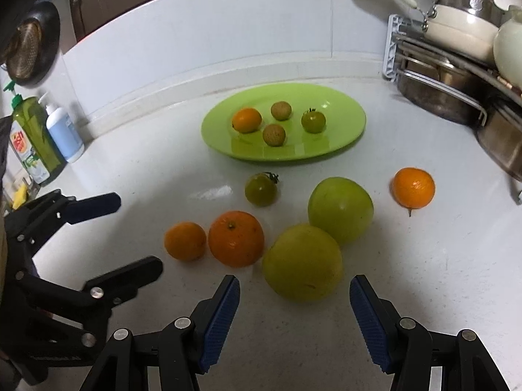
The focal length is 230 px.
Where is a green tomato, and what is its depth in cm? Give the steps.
Pixel: (260, 189)
Opposite edges: (259, 206), (263, 172)
Size in the image = sqrt((263 - 259)**2 + (206 - 172)**2) = 34 px
Actual size ~ 3.0 cm
Depth = focal length * actual size / size in the image = 230 * 3.0 / 34 = 20.3 cm
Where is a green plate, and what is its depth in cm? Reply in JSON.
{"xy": [338, 101], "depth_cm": 30.4}
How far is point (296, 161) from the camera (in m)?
0.241
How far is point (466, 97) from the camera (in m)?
0.246
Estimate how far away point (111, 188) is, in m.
0.238
